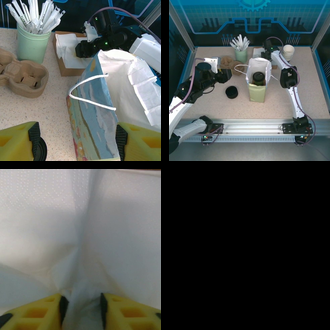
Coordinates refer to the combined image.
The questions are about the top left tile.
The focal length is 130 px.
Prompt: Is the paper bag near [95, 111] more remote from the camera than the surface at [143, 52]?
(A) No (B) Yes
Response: A

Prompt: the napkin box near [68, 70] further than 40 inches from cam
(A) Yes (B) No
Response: B

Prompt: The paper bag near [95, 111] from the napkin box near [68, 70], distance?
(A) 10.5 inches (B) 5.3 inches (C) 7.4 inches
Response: A

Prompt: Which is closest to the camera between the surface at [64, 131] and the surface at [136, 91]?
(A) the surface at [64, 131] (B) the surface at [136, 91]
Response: B

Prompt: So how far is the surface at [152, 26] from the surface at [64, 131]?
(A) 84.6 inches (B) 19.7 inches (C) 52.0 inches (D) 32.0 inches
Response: D

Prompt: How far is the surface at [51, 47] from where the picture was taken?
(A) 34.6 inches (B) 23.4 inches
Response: B

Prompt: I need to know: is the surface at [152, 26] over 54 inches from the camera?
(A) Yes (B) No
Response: B

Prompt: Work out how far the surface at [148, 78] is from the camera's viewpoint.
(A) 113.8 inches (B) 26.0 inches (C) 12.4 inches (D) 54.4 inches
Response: C

